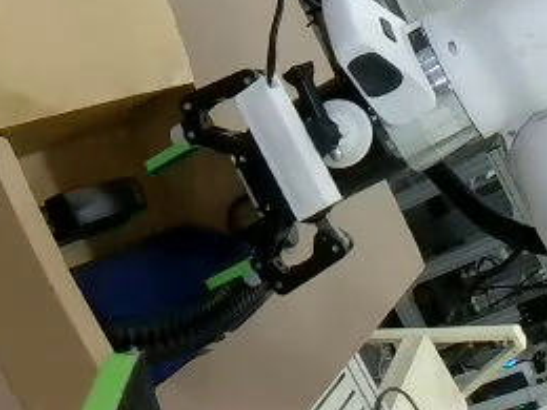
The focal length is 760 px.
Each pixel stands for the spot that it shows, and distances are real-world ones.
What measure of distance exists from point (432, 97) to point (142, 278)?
0.796 feet

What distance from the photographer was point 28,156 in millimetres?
557

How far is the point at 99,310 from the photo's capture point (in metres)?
0.50

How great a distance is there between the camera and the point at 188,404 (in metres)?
0.60

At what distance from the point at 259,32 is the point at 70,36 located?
1.538ft

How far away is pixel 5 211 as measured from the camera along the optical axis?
429 millimetres

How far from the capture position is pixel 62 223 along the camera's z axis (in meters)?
0.54

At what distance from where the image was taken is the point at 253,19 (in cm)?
94.7

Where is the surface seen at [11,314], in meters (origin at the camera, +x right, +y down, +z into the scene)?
(-0.163, 0.069, 0.454)

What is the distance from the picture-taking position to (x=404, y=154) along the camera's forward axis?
46.6 centimetres

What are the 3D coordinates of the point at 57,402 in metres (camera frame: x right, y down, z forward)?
(-0.137, 0.126, 0.462)

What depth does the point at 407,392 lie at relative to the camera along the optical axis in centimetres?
133.5

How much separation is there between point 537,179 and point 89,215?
0.32 meters

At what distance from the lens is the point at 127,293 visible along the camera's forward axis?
0.52 meters

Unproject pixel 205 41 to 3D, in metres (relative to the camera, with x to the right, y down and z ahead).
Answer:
(-0.077, -0.180, 0.828)
